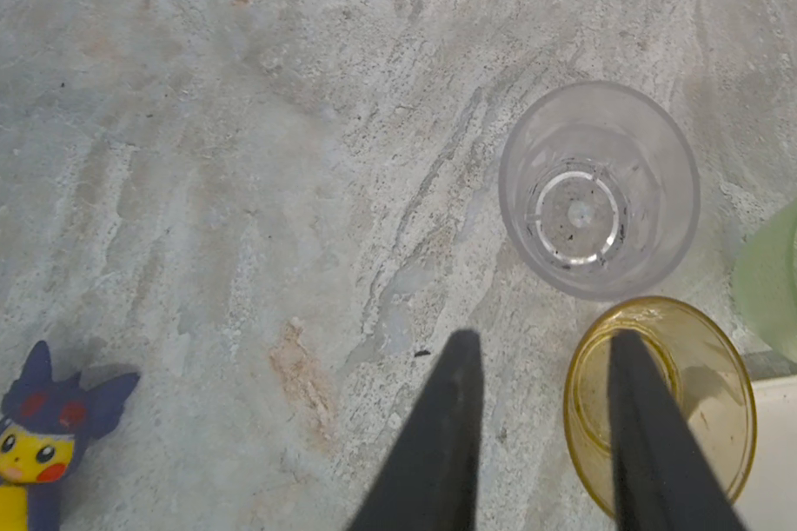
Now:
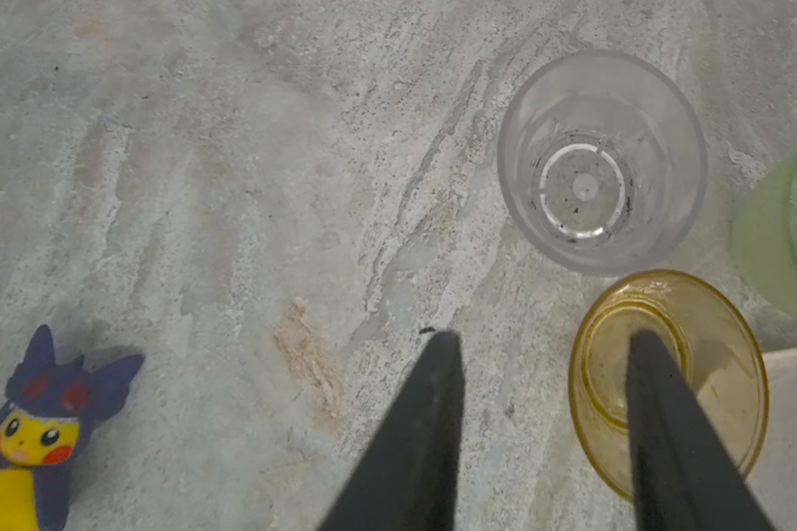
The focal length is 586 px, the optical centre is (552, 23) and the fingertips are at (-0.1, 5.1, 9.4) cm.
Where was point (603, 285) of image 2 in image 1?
[597, 311]
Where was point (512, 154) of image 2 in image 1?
[511, 180]
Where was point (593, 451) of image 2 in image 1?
[585, 475]
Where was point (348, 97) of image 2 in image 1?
[350, 120]
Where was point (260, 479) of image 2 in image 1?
[252, 500]
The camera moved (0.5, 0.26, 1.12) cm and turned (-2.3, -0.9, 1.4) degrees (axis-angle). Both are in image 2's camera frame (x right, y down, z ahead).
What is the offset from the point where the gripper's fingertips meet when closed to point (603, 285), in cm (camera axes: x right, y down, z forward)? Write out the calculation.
Same point in image 1: (597, 311)
Lens distortion: small
Without the rotation = (597, 311) rotated by (2.3, 0.9, -1.4) degrees = (612, 281)
Parallax in x = 612 − 603 = 9 px, too small to triangulate
Depth by eye ≈ 29.8 cm
Right of the camera ≈ 2.6 cm
Down from the camera ≈ 12.5 cm
From the fingertips = (right, down, depth) − fingertips = (2.6, 12.5, 29.8) − (-0.1, 5.1, 9.4) = (2.7, 7.4, 20.4) cm
Would closing now pinch that exact spot? no
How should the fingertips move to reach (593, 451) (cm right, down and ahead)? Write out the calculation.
Same point in image 1: (585, 475)
Lens distortion: small, but non-square pixels can throw off triangulation
Depth by eye ≈ 20.4 cm
Right of the camera ≈ 1.4 cm
Down from the camera ≈ 13.9 cm
From the fingertips = (right, down, depth) − fingertips = (1.4, 13.9, 20.4) − (-0.1, 5.1, 9.4) = (1.5, 8.8, 11.0) cm
Would closing now pinch that exact spot? no
